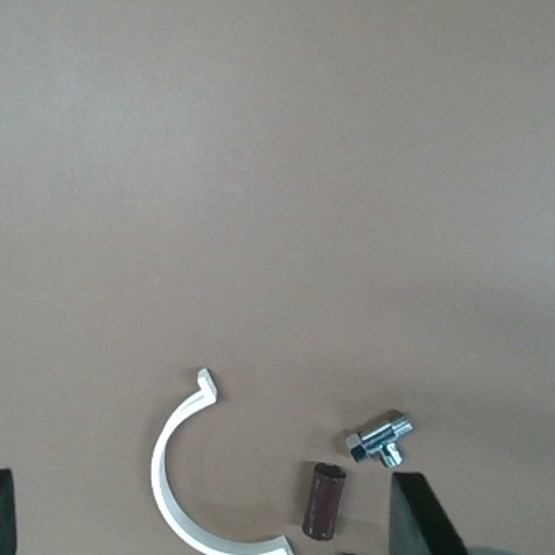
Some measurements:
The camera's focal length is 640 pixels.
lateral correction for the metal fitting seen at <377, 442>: right
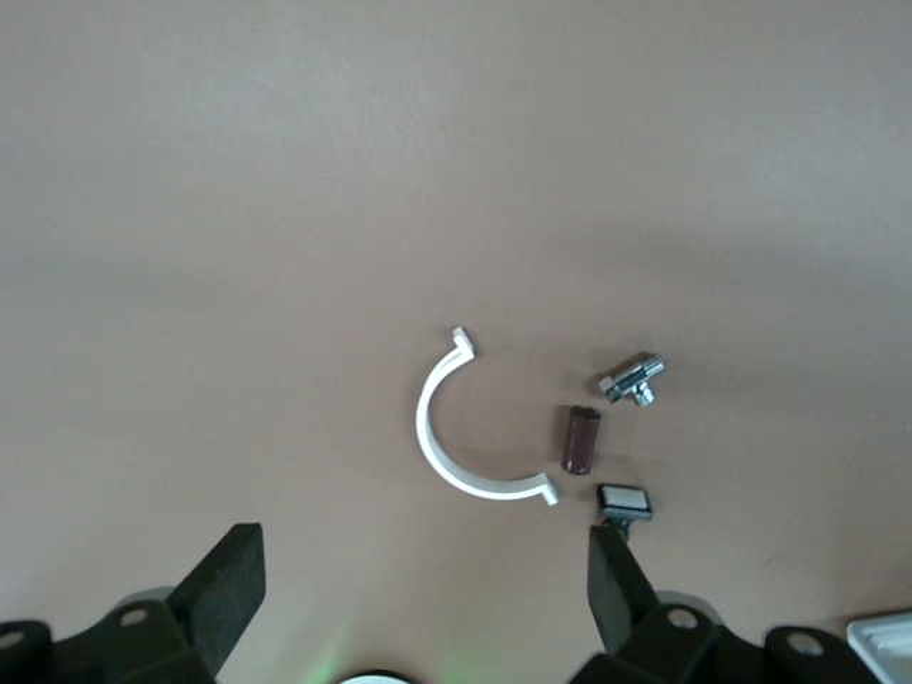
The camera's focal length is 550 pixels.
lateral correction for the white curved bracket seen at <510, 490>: right
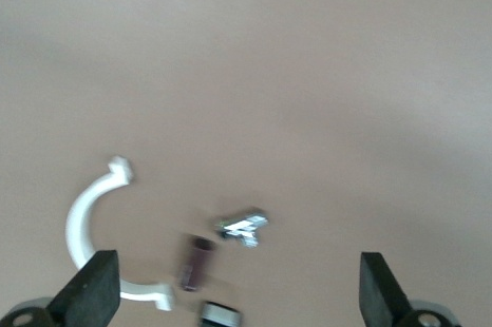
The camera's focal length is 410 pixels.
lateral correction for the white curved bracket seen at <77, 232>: left
